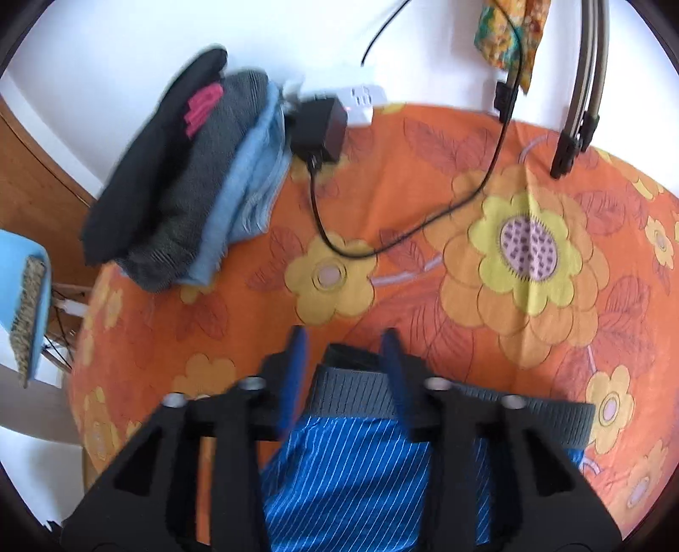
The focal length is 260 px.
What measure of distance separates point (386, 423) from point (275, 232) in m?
0.180

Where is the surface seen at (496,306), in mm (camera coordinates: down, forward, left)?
(27, 153, -105)

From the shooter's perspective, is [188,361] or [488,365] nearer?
[488,365]

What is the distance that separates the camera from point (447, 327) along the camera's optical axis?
6.18 inches

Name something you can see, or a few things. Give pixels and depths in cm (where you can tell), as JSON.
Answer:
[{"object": "shorts", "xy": [352, 480], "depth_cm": 11.9}, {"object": "black cable", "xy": [419, 226]}, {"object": "black adapter", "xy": [323, 123], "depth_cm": 21.4}]

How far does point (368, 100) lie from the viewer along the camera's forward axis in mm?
220

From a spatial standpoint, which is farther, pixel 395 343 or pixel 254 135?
pixel 254 135

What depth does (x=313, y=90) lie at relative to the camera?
0.216 meters

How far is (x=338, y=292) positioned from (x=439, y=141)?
7.19 inches

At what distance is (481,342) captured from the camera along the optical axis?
0.479 feet

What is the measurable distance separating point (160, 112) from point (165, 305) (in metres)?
0.203

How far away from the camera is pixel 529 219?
6.71 inches

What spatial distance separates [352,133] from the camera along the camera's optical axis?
264 millimetres

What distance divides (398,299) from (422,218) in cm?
6.9

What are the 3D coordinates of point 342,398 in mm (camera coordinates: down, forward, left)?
(68, 121, 0)

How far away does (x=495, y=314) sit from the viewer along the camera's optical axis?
0.151m

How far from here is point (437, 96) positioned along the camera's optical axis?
0.797 ft
